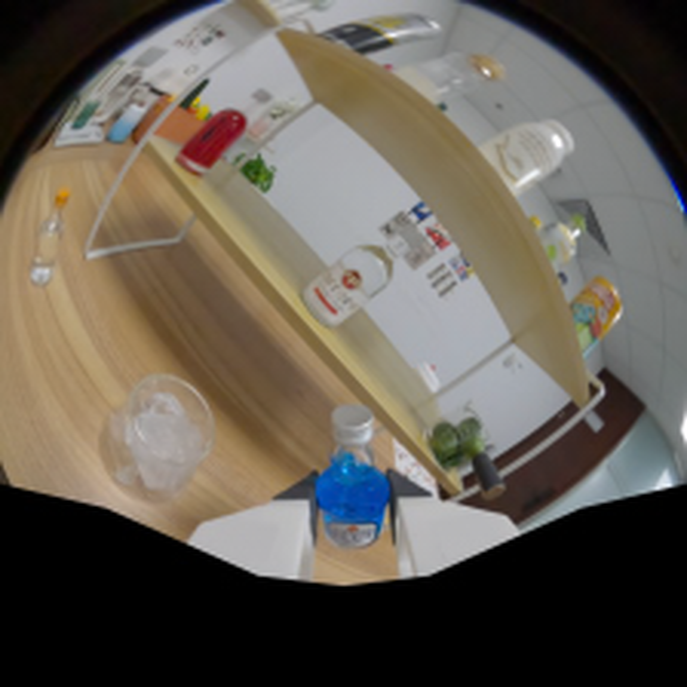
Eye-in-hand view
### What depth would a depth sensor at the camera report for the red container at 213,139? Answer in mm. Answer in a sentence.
The z-distance from the camera to the red container at 213,139 is 149mm.

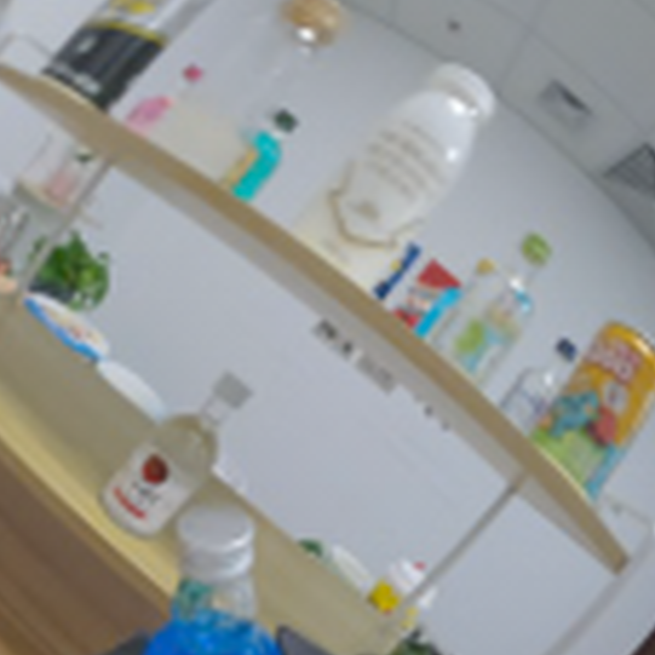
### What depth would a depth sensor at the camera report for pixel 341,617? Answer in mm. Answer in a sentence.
The z-distance from the camera to pixel 341,617 is 331mm.

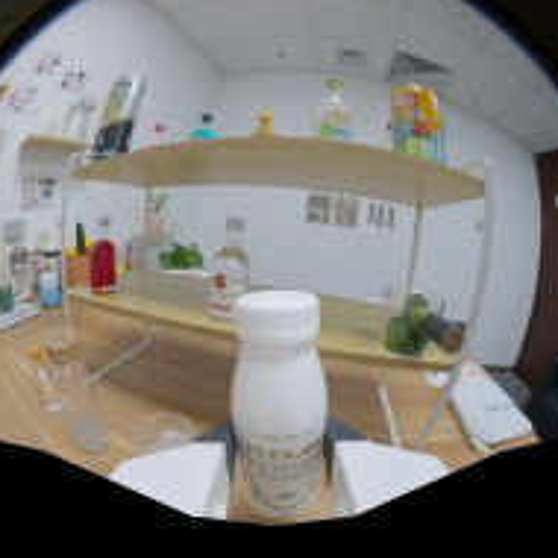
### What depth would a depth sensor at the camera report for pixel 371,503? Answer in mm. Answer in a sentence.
The z-distance from the camera to pixel 371,503 is 44mm.

